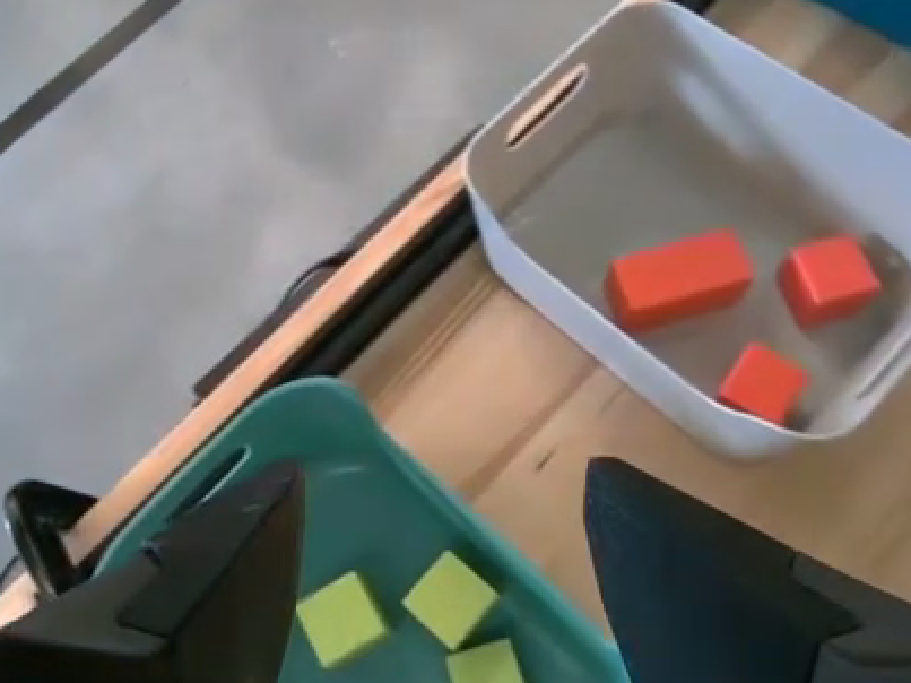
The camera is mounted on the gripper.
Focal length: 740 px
Prompt: Give a pixel on a green bin, and its distance along the optical axis in centimeters.
Response: (342, 519), 35.5 centimeters

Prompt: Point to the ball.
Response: No ball in view

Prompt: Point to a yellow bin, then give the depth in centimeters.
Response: Yellow bin not visible

